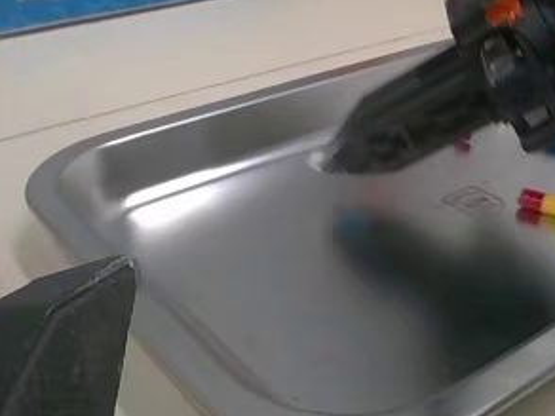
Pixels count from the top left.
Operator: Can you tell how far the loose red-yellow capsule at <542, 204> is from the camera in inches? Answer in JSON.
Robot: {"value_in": 11}
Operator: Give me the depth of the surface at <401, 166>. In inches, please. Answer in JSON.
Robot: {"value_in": 11}
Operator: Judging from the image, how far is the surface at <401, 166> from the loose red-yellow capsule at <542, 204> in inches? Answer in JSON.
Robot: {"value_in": 2}
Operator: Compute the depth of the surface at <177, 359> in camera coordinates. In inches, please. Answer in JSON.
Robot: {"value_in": 7}
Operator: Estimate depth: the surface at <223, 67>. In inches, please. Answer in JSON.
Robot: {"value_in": 18}
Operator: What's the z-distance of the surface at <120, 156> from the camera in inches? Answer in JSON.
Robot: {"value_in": 12}
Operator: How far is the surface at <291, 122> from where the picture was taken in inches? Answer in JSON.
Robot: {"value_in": 14}
